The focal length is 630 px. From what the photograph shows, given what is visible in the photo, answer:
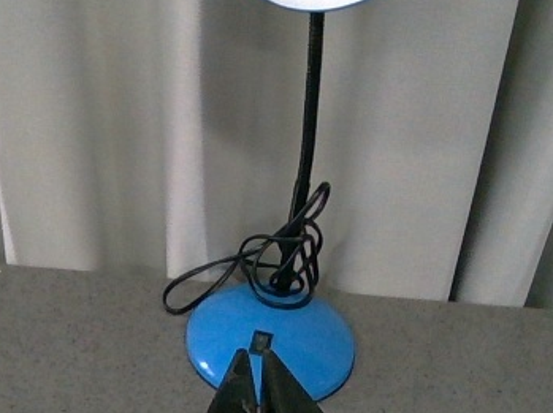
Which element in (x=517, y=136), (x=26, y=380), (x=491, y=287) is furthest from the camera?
(x=491, y=287)

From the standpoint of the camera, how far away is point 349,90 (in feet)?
1.67

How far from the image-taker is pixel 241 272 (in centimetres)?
59.5

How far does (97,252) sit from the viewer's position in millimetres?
595

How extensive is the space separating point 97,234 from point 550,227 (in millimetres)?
405

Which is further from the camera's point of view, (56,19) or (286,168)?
(286,168)

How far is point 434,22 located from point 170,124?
8.36 inches

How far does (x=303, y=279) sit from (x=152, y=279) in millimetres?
143

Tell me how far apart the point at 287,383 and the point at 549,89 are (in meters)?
0.48

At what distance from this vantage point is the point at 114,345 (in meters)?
0.51

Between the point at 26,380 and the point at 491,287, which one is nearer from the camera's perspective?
the point at 26,380

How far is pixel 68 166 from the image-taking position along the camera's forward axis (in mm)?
535

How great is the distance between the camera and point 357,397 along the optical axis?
1.630ft

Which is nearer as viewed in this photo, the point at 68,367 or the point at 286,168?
the point at 68,367

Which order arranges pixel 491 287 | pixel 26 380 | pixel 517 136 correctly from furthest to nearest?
pixel 491 287 > pixel 517 136 > pixel 26 380

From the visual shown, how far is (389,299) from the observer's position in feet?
2.00

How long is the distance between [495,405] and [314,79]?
287mm

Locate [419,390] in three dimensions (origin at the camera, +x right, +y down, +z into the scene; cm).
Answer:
(11.1, 14.5, 51.4)

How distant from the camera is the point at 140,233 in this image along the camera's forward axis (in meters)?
0.62

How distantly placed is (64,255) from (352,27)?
0.33 m

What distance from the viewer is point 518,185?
1.814ft

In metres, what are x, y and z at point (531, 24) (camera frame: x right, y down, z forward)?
(0.187, -0.135, 0.501)

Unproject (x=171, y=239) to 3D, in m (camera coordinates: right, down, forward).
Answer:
(-0.098, 0.031, 0.579)
